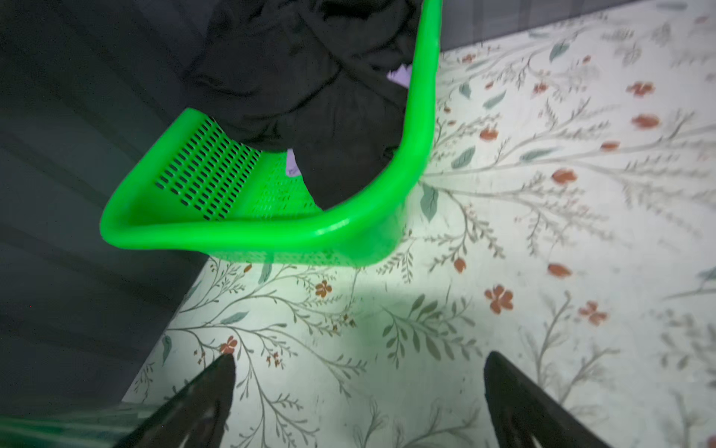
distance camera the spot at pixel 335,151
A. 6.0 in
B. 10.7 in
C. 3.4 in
B
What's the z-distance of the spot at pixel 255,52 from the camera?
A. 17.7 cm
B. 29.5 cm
B
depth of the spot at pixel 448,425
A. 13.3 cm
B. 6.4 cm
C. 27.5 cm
A
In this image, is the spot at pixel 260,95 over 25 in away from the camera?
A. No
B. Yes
A
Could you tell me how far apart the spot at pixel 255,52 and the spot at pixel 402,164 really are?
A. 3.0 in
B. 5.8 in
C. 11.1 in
C
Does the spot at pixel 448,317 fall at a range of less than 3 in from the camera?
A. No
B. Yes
A
